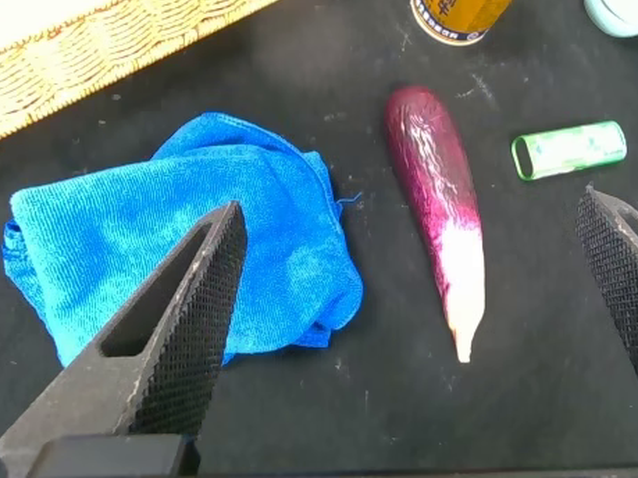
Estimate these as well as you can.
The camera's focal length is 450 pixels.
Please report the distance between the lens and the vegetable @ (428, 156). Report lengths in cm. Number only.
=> 26.7
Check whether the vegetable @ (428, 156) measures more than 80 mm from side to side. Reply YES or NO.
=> NO.
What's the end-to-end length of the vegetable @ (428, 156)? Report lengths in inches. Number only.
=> 5.9
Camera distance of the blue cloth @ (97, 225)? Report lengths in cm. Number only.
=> 19.3
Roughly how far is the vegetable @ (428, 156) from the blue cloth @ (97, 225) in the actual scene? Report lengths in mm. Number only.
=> 174
